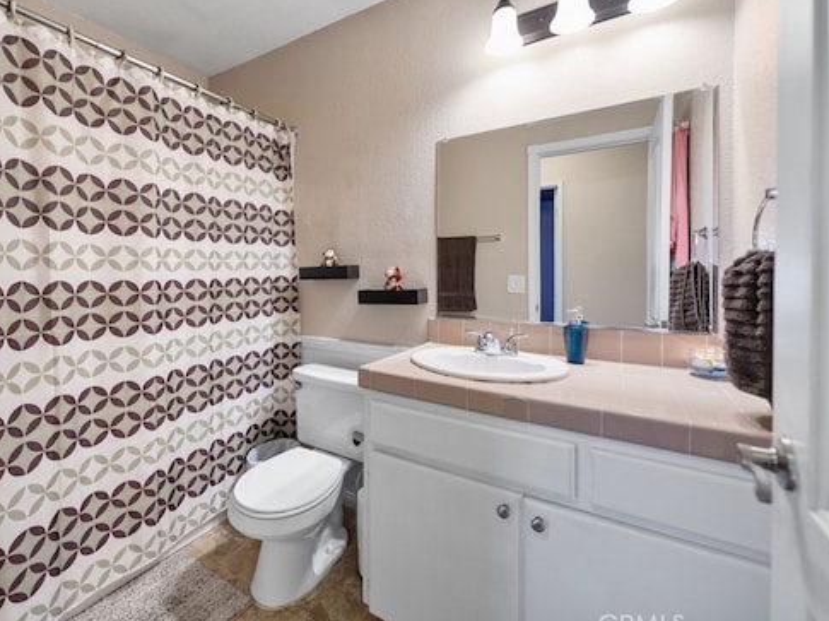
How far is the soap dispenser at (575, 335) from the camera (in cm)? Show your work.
Endpoints: (575, 306), (575, 364)
Physical size ≈ 20.5 cm
Size in the image = 364 − 306 = 58 px
Focal length ≈ 390 px
Depth = focal length × physical size / size in the image = 390 × 20.5 / 58 = 137.8 cm
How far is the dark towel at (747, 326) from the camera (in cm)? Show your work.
Endpoints: (749, 250), (747, 394)
Physical size ≈ 30.2 cm
Size in the image = √((749 − 747)² + (394 − 250)²) = 144 px
Depth = focal length × physical size / size in the image = 390 × 30.2 / 144 = 81.8 cm
